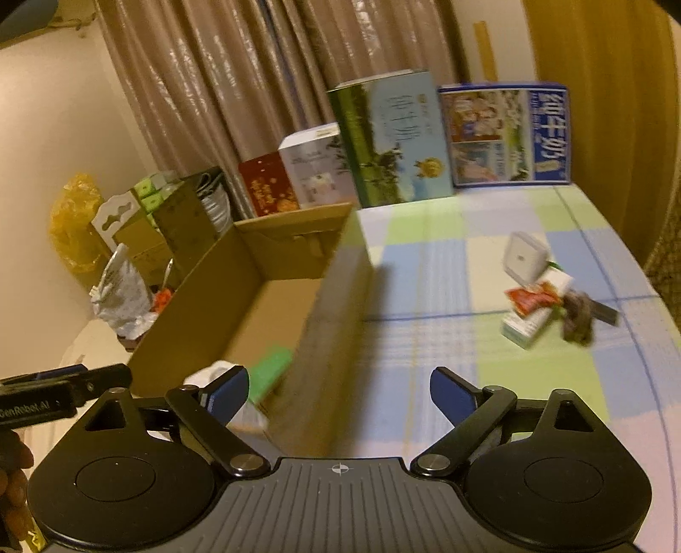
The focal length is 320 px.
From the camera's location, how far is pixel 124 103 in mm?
1400

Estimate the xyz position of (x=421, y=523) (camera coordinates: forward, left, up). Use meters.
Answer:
(0.041, -0.013, -0.037)

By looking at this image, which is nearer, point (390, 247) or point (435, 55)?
point (390, 247)

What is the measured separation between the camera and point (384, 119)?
54.4 cm

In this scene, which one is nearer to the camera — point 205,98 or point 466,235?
point 466,235

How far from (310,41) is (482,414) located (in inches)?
64.26

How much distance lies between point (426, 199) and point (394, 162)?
11.1 centimetres

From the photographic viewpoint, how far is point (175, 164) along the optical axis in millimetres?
1731

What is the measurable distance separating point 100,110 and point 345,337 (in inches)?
83.29

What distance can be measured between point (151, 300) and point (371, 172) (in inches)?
39.97

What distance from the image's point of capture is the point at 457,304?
41.8 cm

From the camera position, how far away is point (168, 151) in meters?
1.666

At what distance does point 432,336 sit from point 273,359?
0.215 meters

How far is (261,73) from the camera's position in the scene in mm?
1262

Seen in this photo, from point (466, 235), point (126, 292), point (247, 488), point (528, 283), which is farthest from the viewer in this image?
point (126, 292)

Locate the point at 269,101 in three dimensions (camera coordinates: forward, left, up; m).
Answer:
(1.363, 0.359, 0.972)

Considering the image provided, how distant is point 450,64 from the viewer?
3.646 feet

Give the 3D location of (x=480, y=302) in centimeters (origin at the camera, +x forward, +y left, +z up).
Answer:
(40.9, -19.2, -1.1)

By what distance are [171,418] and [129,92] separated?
218.6 centimetres

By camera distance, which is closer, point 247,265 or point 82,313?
point 247,265

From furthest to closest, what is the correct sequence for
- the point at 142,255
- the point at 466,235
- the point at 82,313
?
the point at 82,313
the point at 142,255
the point at 466,235

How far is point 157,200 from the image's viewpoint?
130.7 centimetres

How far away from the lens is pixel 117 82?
1.304 meters
